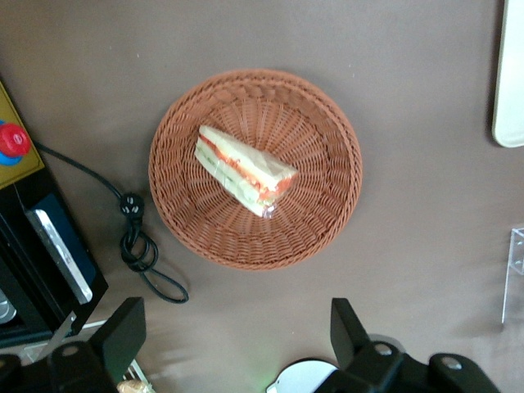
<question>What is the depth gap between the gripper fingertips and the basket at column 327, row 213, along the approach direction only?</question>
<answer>32 cm</answer>
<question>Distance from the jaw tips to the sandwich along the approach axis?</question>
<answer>23 cm</answer>
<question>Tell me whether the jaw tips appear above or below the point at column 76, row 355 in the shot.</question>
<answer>above</answer>
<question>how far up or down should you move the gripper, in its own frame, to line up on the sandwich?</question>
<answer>5 cm up</answer>
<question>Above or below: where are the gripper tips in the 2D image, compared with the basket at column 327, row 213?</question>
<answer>below</answer>
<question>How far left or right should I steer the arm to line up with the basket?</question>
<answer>11 cm to the right</answer>
